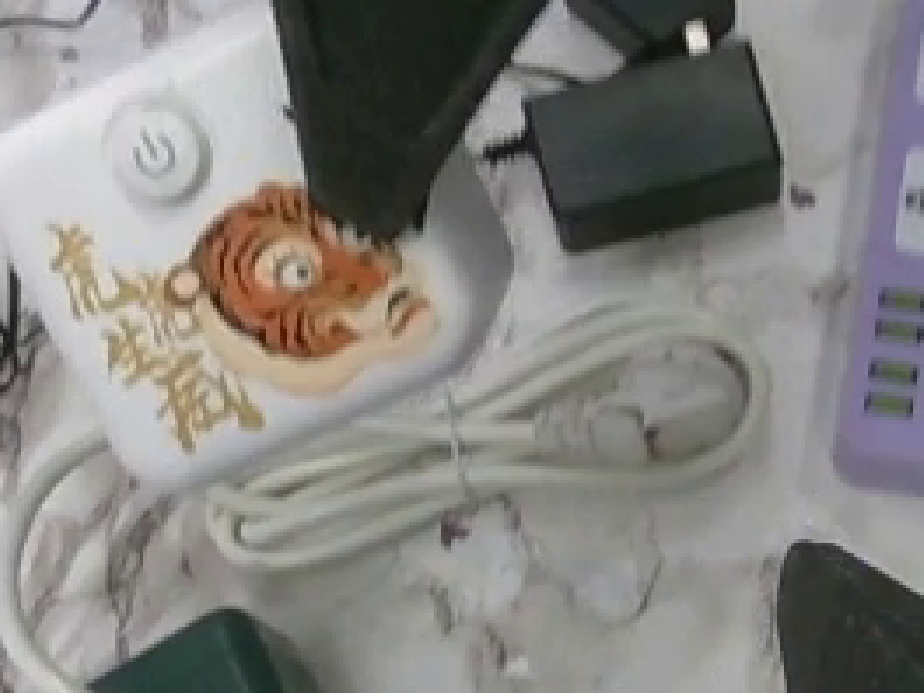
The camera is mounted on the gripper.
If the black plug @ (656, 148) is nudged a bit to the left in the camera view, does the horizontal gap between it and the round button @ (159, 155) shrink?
yes

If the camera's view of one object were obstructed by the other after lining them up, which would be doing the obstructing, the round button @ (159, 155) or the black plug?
the round button

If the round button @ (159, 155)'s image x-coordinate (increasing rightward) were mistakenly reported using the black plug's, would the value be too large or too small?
too large

